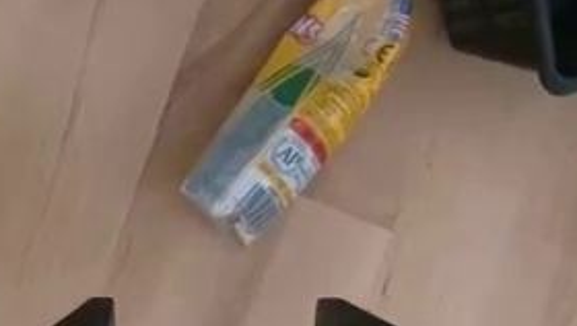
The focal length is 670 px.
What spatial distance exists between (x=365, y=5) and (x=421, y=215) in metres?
0.083

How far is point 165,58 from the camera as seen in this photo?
0.203m

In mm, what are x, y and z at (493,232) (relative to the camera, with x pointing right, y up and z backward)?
(74, -26, -263)

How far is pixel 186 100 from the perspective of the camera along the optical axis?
20.7 centimetres

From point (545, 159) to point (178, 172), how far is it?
143mm

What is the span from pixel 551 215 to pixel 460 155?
0.161 ft

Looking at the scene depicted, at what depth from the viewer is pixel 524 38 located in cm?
20.5

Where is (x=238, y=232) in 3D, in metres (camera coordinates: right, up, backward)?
(-0.015, -0.020, -0.198)

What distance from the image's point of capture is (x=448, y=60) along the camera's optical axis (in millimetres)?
247

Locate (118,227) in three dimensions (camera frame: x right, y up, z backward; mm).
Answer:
(-52, -20, -200)

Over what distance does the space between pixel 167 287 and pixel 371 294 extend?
2.96 inches

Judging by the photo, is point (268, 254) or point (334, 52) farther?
point (268, 254)

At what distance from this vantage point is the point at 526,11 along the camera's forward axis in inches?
7.95

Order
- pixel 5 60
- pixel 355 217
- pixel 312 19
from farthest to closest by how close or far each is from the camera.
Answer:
pixel 355 217
pixel 312 19
pixel 5 60

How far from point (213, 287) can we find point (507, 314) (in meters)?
0.121

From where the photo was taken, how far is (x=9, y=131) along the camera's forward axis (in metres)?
0.183

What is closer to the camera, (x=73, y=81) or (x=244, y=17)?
(x=73, y=81)

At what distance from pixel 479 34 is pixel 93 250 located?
0.137 m

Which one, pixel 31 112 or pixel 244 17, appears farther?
pixel 244 17

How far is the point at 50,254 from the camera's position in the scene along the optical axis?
19.1 cm

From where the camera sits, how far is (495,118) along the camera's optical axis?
0.258 m

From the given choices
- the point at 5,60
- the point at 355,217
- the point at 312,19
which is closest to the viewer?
the point at 5,60

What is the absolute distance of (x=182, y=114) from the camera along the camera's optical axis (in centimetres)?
20.6
